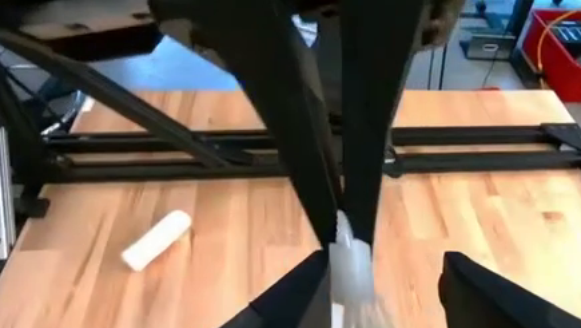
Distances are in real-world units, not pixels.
- distance point [544, 162] to point [424, 122]: 18.2cm
- nearer of point [545, 311] and point [569, 226]: Point [545, 311]
- point [544, 162]/point [498, 256] farther from lens: Point [544, 162]
- estimated depth of point [71, 189]: 56.6cm
